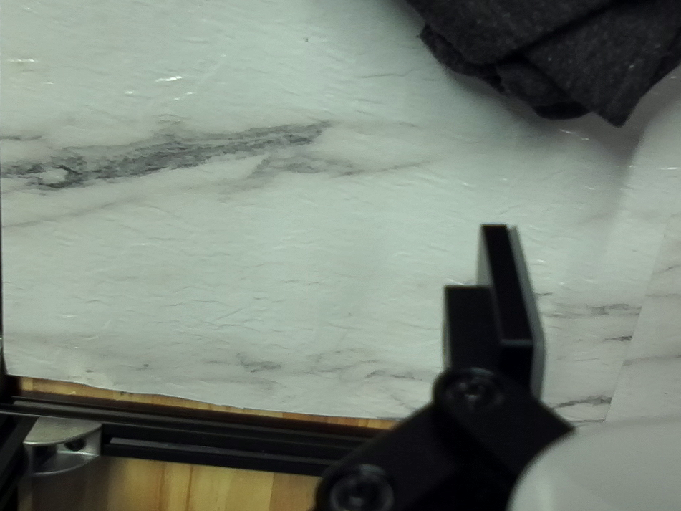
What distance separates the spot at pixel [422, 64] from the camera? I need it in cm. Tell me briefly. The distance from the camera to the spot at pixel [422, 64] is 32.1 centimeters.
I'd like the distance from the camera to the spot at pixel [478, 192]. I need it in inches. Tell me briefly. The spot at pixel [478, 192] is at a depth of 13.5 inches.
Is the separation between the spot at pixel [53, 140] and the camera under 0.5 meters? Yes
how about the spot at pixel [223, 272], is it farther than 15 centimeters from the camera Yes
